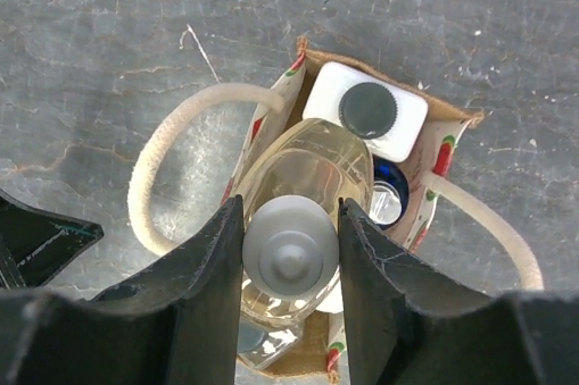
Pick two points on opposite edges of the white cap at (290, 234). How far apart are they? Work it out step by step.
True size ≈ 3.2 cm
Edges: (290, 195), (290, 299)
Apparent size = 299 - 195 = 104 px
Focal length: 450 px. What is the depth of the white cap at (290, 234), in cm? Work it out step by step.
Distance = focal length * true size / apparent size = 450 * 3.2 / 104 = 13.8 cm
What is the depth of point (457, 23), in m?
0.435
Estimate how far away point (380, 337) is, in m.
0.078
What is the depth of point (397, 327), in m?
0.065
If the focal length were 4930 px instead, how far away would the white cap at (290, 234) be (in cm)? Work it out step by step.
Distance = focal length * true size / apparent size = 4930 * 3.2 / 104 = 151.7 cm
